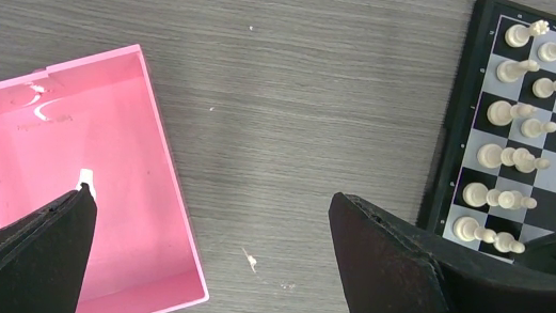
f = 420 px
the board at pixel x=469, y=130 depth along approach from the fingertips: 143 mm
fingers to the pink box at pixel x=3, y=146 forward along the gripper's pointing direction: 129 mm
required lateral move for the board: right
the white pawn at pixel x=511, y=69 along-axis offset from the gripper tips: 179 mm
the white pawn at pixel x=511, y=69 L-R distance from jaws: right: 235 mm
lateral correction for the pink box: left: 166 mm
